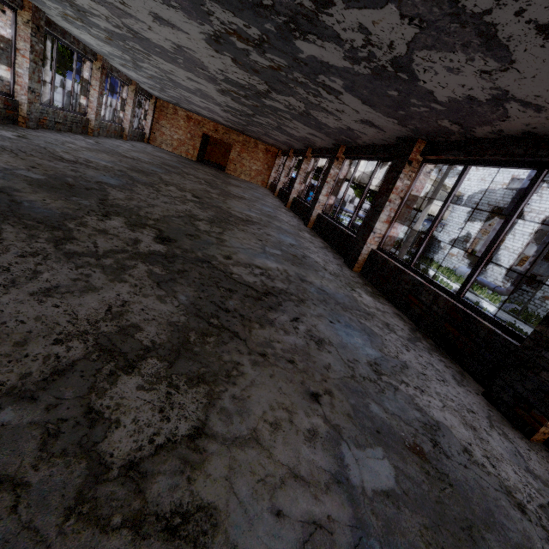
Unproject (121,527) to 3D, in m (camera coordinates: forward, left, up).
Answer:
(1.14, 0.64, -1.05)

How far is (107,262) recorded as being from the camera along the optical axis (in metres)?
3.00

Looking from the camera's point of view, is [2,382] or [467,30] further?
[467,30]

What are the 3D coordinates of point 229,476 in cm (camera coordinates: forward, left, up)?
(147, 24, -108)

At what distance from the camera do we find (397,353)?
3551mm

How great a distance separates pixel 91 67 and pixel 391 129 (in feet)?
41.9

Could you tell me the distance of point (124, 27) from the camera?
247 inches

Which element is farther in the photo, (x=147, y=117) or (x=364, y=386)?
(x=147, y=117)

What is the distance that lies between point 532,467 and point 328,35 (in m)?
5.01

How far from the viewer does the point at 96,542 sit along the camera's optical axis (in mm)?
1073

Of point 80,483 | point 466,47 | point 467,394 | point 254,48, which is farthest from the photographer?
point 254,48

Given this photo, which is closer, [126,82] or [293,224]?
[293,224]

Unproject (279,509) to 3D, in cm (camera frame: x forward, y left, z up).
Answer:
(141, -2, -121)

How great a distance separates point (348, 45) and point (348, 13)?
0.62 meters

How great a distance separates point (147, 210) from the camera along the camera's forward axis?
5.25m

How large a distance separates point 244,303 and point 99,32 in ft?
31.0

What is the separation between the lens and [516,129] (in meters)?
3.84

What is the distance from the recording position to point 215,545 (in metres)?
1.19

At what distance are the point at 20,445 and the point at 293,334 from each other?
88.8 inches

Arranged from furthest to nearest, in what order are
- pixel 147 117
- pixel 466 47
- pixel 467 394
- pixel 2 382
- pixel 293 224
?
1. pixel 147 117
2. pixel 293 224
3. pixel 467 394
4. pixel 466 47
5. pixel 2 382

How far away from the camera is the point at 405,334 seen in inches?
167

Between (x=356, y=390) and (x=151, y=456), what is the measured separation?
70.6 inches

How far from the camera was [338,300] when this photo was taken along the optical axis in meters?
4.56
